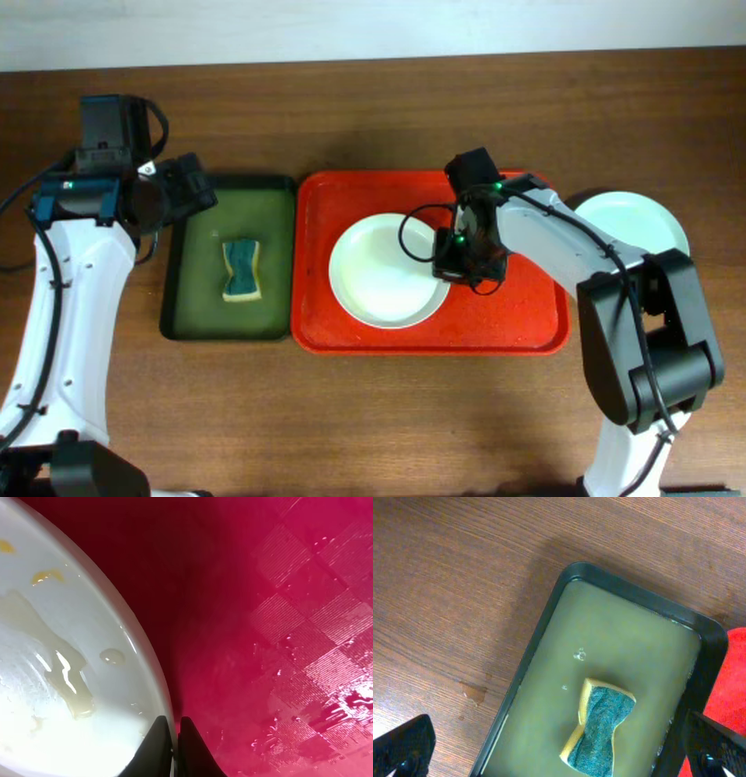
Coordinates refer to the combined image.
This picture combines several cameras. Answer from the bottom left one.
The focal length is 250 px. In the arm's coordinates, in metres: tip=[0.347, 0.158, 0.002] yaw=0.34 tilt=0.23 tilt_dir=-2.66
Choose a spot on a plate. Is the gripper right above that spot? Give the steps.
Plate: pixel (21, 668)
Where the gripper would land: (177, 714)
Error right in the image ≈ -0.067 m
Error up in the image ≈ 0.013 m
Image right, in the arm's axes = (cos(yaw), sin(yaw)) = (cos(0.34), sin(0.34)) = (0.943, 0.333)
Image up, in the arm's axes = (-sin(yaw), cos(yaw)) = (-0.333, 0.943)
Move = error right × image right + error up × image up = -0.067 × (0.943, 0.333) + 0.013 × (-0.333, 0.943) = (-0.068, -0.010) m
New position = tip + move = (0.347, 0.158) + (-0.068, -0.010) = (0.279, 0.148) m
Length of the move = √((-0.068)² + (-0.010)²) = 0.069 m
Lined up (within 0.02 m)? 0.069 ≥ 0.02, so no
